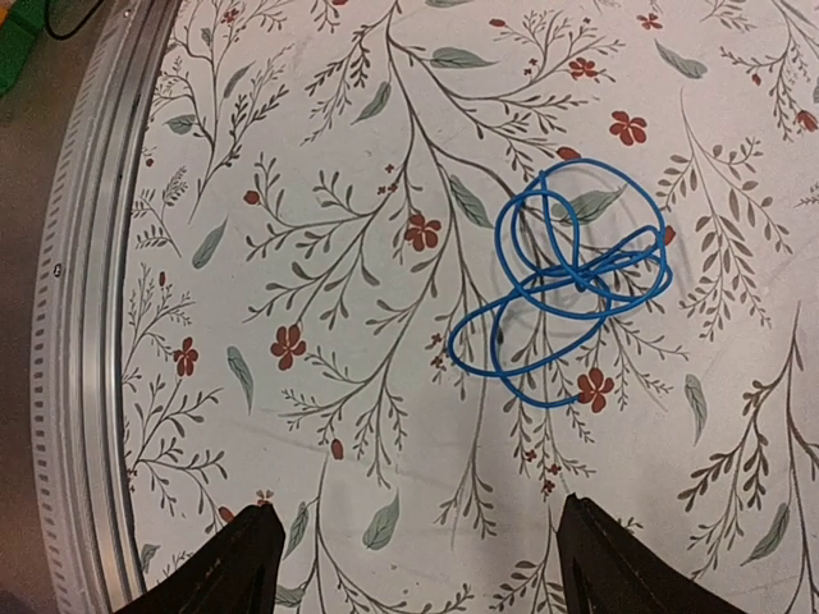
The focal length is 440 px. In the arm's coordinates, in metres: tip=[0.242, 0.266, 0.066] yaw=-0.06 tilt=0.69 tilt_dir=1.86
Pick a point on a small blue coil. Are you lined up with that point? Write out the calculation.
Small blue coil: at (570, 271)
Where the gripper would land, going straight down: (461, 479)
Gap right in the picture: about 0.043 m
Gap up in the picture: about 0.072 m
Picture right, in the arm's axes = (cos(yaw), sin(yaw)) = (cos(-0.06), sin(-0.06)) = (0.998, -0.060)
Picture up, in the arm's axes = (-sin(yaw), cos(yaw)) = (0.060, 0.998)
Move = gap right * picture right + gap up * picture up = 0.043 * (0.998, -0.060) + 0.072 * (0.060, 0.998) = (0.047, 0.069) m
Goal = tip + move = (0.242, 0.266) + (0.047, 0.069) = (0.289, 0.335) m
Distance to move = sqrt(0.047^2 + 0.069^2) = 0.083 m
Lined up (within 0.02 m)? 0.083 >= 0.02, so no
